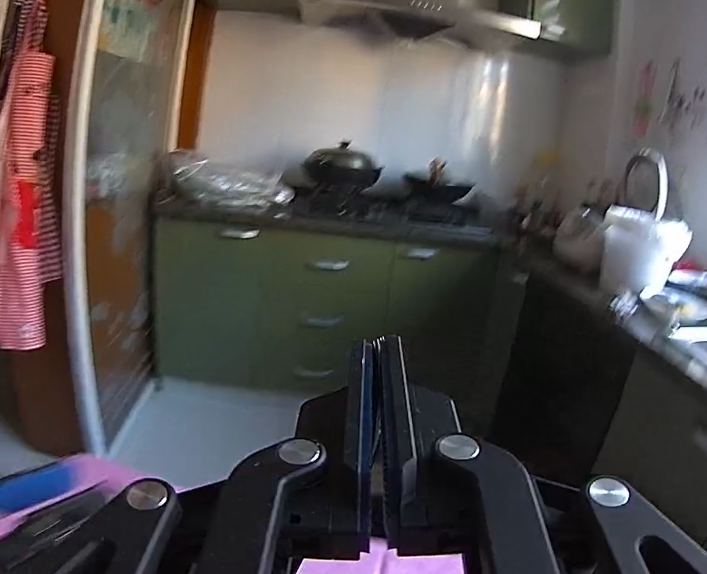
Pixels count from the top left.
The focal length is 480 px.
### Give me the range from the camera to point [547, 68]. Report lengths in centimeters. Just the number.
206.9

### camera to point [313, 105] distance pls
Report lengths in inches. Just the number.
80.7

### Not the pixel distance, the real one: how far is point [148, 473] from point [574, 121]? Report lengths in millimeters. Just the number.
2288

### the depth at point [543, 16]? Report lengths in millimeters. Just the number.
1622

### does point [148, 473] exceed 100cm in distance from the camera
Yep.

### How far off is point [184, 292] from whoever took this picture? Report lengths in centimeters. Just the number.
174.8

